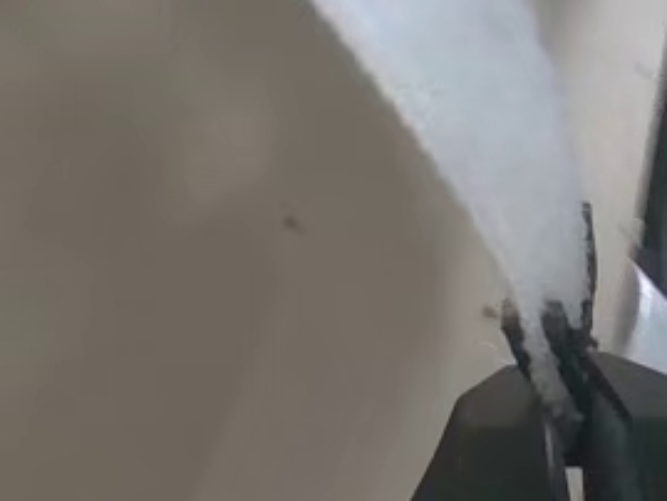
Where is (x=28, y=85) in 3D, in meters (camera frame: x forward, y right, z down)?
(0.112, -0.032, -0.017)

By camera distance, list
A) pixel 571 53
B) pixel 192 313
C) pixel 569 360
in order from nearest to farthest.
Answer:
pixel 569 360 < pixel 192 313 < pixel 571 53

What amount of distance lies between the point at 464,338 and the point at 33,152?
0.181 feet

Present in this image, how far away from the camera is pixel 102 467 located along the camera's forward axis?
95mm

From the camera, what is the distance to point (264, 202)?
0.12 m

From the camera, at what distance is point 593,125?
0.17m

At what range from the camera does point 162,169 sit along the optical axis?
0.380ft

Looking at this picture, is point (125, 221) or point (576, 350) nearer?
point (576, 350)

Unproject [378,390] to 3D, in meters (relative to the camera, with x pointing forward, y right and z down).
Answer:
(0.115, 0.005, 0.016)

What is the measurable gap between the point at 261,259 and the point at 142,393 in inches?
0.91

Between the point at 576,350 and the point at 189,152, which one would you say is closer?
the point at 576,350

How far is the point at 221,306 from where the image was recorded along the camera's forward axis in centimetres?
11.0

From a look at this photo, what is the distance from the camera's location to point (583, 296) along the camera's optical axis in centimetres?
8.9

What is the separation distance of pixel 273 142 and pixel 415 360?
0.03 m

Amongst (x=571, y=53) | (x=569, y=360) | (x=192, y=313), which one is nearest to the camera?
(x=569, y=360)

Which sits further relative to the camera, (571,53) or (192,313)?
(571,53)

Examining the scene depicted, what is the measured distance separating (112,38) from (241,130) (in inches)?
0.69

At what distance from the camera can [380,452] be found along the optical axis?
11.0cm

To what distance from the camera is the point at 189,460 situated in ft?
0.33

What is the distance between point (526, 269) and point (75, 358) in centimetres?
4.5

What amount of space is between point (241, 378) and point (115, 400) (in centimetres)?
1.4

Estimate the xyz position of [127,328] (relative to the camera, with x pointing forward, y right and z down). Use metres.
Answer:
(0.103, -0.020, 0.008)

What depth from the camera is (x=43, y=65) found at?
0.12 metres
